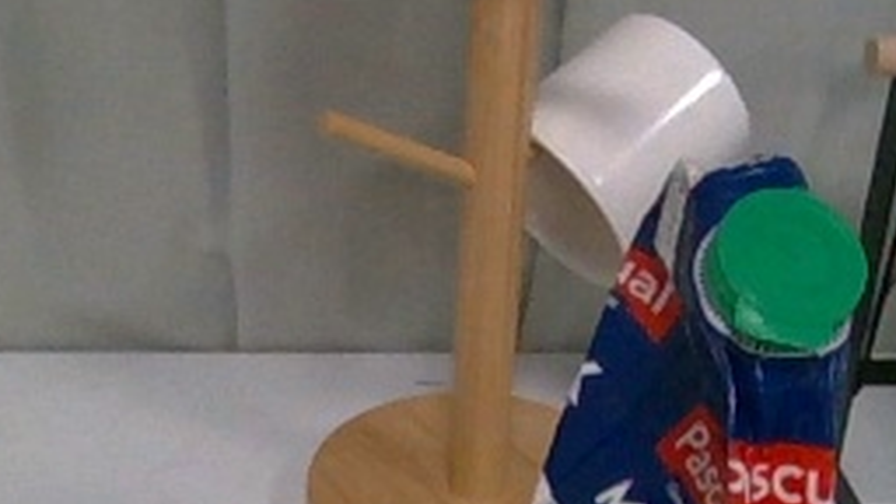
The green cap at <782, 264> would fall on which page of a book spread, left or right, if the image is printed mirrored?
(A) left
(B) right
(A) left

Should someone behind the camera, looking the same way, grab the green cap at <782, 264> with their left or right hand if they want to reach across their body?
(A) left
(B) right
(A) left

